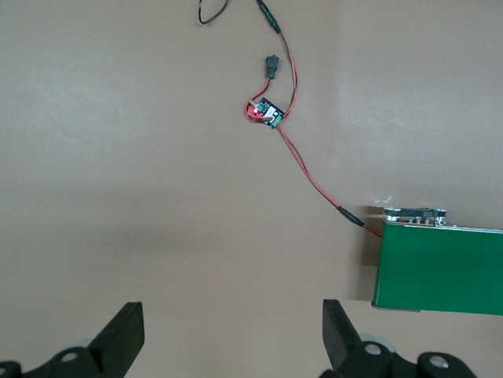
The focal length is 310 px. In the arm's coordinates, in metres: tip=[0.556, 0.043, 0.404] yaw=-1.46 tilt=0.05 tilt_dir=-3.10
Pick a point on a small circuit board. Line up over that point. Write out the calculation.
Small circuit board: at (268, 110)
Spot straight below the gripper: (249, 194)
Offset right in the image: about 0.037 m
Offset up in the image: about 0.152 m
Image right, in the arm's axes = (cos(yaw), sin(yaw)) = (cos(-1.46), sin(-1.46)) = (0.111, -0.994)
Image up, in the arm's axes = (-sin(yaw), cos(yaw)) = (0.994, 0.111)
Move = offset right * image right + offset up * image up = 0.037 * (0.111, -0.994) + 0.152 * (0.994, 0.111) = (0.155, -0.020) m
Goal = tip + move = (0.556, 0.043) + (0.155, -0.020) = (0.711, 0.023) m
Length of the move = sqrt(0.155^2 + (-0.020)^2) = 0.156 m
Lined up already (within 0.02 m)? 0.156 >= 0.02, so no
